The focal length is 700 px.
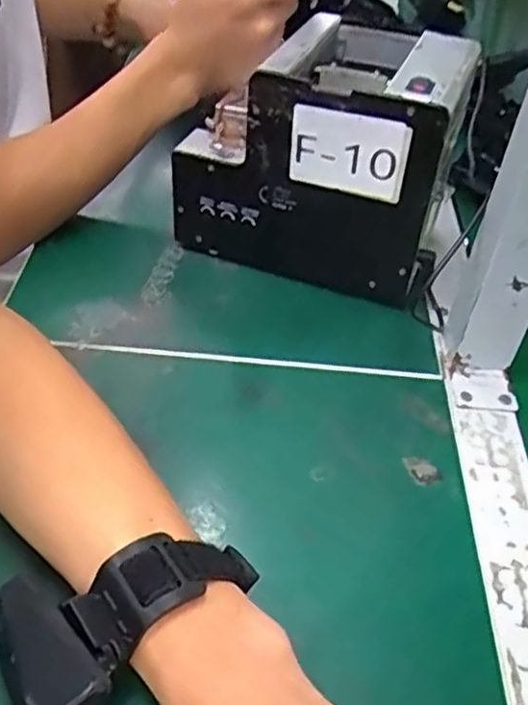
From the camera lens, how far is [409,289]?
495mm

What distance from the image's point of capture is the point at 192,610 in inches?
11.16

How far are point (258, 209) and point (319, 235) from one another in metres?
0.047

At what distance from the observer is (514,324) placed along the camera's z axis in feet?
1.449

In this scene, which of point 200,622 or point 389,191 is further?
point 389,191

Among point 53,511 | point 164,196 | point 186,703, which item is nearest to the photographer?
point 186,703

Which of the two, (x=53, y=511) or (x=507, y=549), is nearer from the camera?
(x=53, y=511)

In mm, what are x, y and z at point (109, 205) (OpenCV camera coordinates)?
(-154, -146, 701)

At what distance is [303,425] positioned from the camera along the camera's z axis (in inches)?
16.90

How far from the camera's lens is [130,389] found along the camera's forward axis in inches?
17.65

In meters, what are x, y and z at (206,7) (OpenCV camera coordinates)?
(-0.044, -0.262, 0.543)

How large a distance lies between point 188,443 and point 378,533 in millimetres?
130

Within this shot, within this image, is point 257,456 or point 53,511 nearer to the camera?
point 53,511

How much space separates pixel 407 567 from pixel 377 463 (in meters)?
0.064

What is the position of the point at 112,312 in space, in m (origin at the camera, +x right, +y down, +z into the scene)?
(-0.106, -0.028, 0.487)

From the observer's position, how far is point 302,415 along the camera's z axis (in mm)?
433

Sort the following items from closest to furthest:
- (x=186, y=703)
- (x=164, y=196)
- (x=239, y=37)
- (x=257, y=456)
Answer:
(x=186, y=703)
(x=257, y=456)
(x=239, y=37)
(x=164, y=196)

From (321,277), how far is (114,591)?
292mm

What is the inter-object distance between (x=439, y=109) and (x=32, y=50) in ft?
1.402

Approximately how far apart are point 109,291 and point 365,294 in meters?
0.184

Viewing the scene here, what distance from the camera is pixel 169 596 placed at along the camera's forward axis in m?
0.285

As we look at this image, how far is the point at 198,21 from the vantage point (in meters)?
0.548

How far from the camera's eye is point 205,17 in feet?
1.788
